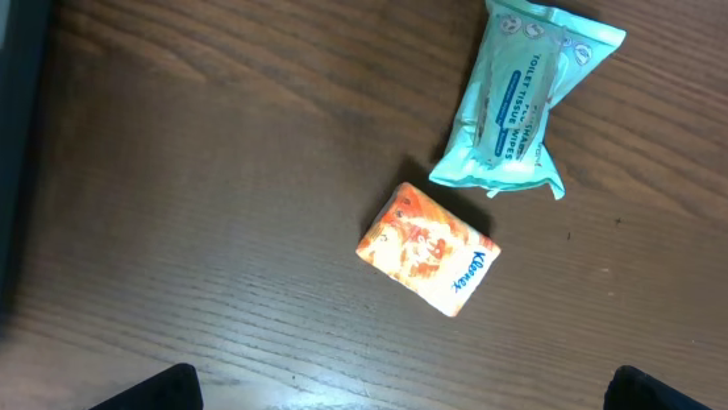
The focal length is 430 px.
The teal wipes pack doesn't move. Which way, right or left, does the small orange box at pixel 421,245 need to travel in the image to reach it?
[A] left [B] right
=> [B] right
Is the small orange box at pixel 421,245 more than 2 centimetres wide from edge to edge?
[A] No [B] Yes
=> [B] Yes
In image coordinates, must the teal wipes pack move up or down to reach the small orange box at pixel 421,245?
[A] up [B] down
=> [B] down
